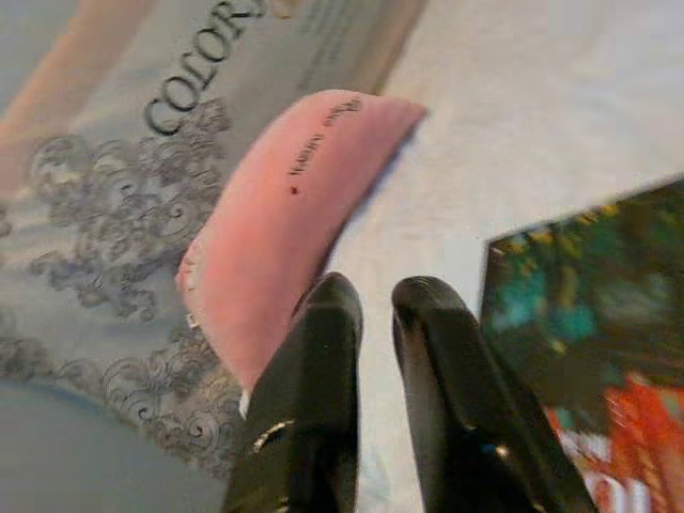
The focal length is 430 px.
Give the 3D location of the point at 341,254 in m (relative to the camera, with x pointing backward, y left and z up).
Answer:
(-0.515, 0.001, -0.003)

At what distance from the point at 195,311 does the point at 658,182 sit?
533mm

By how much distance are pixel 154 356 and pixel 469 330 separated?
684mm

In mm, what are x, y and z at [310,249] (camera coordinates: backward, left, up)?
(-509, 37, 3)

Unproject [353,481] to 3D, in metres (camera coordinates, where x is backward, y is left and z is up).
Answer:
(-0.065, -0.002, -0.034)

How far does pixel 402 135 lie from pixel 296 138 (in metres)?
0.126

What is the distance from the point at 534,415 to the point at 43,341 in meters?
0.782

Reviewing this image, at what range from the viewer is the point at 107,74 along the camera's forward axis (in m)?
0.667

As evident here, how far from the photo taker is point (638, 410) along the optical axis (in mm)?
162

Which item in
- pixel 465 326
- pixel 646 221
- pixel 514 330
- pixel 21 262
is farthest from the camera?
pixel 21 262

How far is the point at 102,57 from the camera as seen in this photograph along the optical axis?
26.17 inches

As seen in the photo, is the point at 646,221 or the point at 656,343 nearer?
the point at 656,343

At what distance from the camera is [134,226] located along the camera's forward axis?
667 mm

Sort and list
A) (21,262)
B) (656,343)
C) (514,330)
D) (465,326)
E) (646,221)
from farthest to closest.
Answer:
(21,262) > (514,330) > (646,221) > (656,343) > (465,326)

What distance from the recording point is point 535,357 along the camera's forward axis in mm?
211

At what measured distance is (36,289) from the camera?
2.133ft

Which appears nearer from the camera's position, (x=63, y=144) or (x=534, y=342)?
(x=534, y=342)

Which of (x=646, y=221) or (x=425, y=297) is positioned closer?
(x=425, y=297)

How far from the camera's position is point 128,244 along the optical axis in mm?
665

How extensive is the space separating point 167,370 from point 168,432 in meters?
0.097

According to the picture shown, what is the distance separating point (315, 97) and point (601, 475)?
48.8 cm

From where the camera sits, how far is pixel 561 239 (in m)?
0.230

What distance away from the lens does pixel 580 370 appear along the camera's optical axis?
188mm
